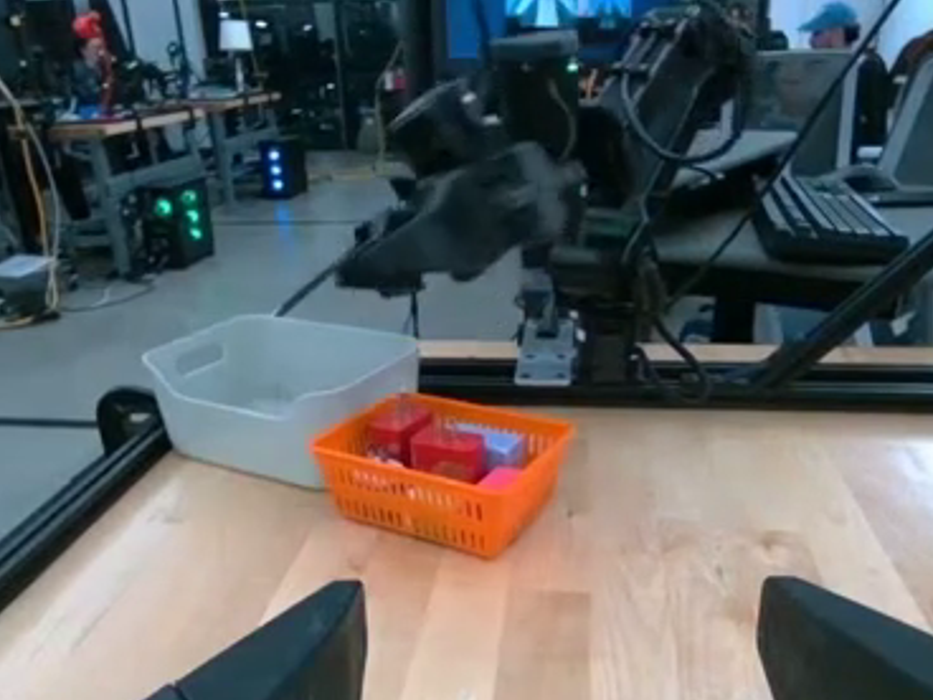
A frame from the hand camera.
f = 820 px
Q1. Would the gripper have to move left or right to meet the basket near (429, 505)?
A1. left

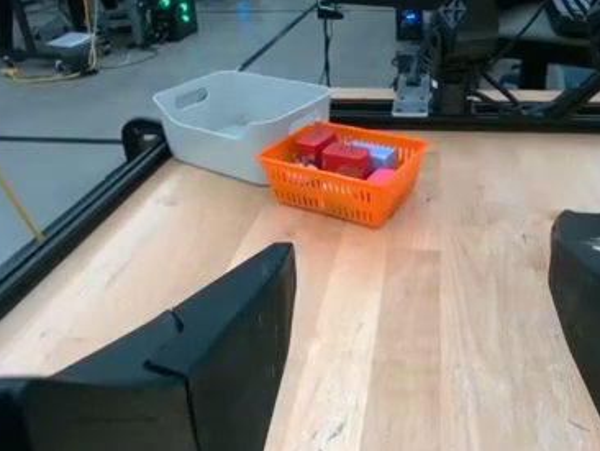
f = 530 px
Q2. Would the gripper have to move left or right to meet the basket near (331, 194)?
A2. left

